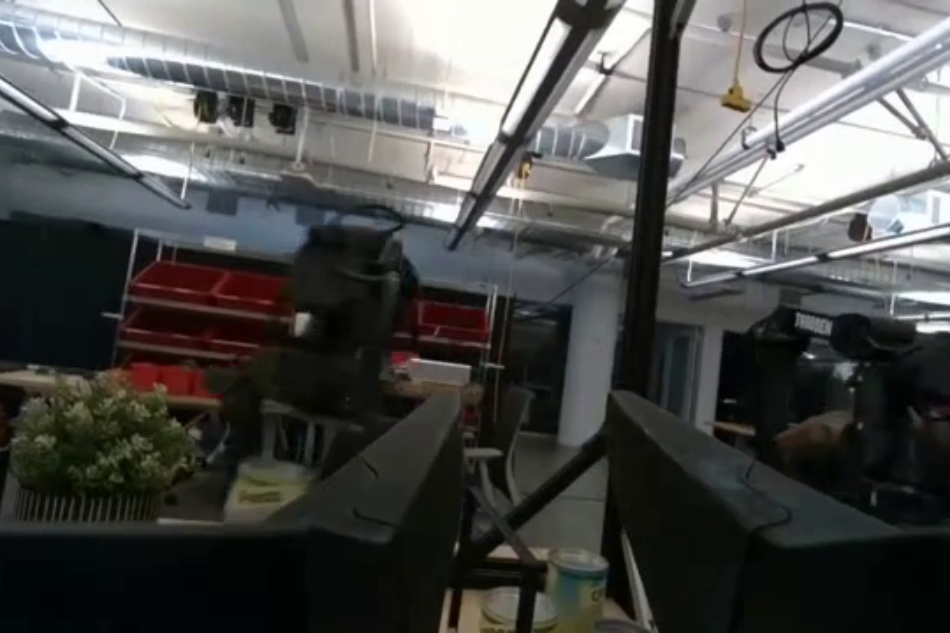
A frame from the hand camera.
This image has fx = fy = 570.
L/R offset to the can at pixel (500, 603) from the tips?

6 mm to the left

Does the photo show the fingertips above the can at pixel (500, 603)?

yes

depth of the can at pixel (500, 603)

~492 mm

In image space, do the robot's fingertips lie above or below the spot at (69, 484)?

above

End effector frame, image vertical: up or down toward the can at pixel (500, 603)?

down

